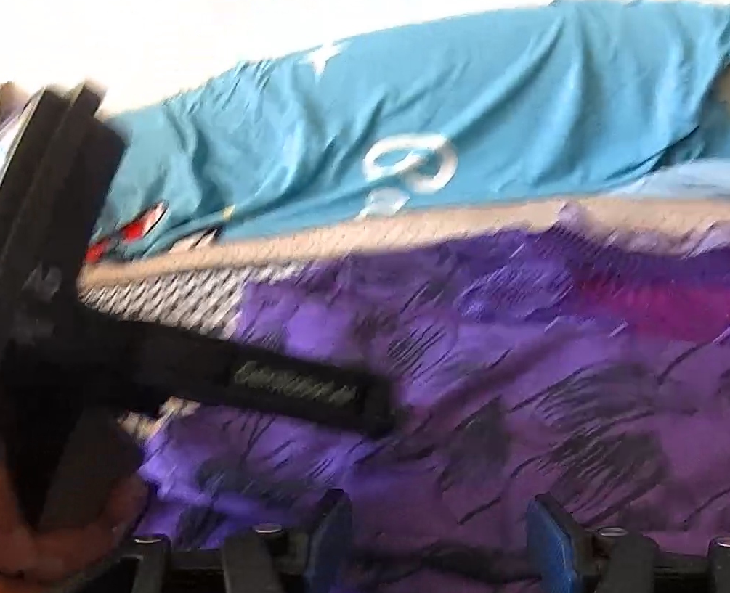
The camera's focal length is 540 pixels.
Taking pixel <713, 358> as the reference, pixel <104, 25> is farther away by 41 centimetres.
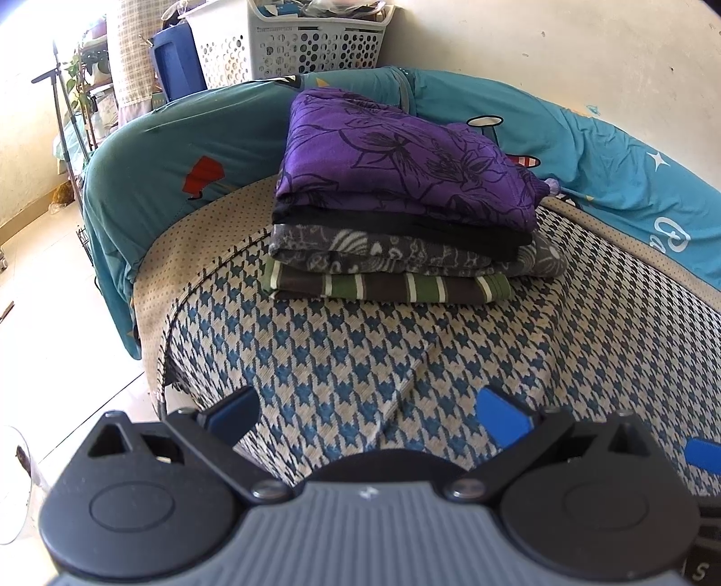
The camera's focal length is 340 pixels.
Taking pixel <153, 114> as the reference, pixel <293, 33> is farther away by 14 centimetres.
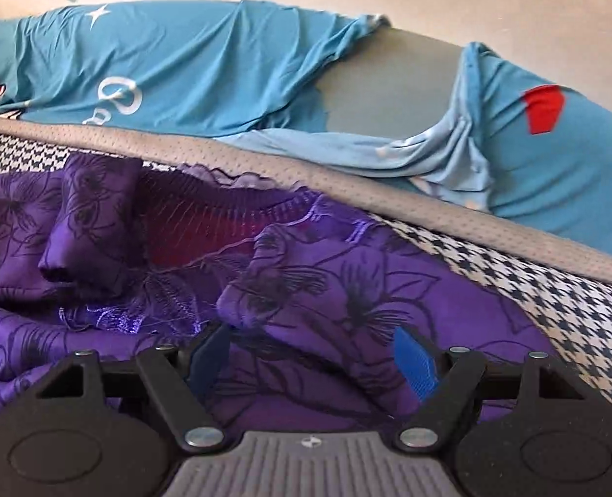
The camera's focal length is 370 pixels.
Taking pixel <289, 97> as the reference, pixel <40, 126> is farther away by 5 centimetres.
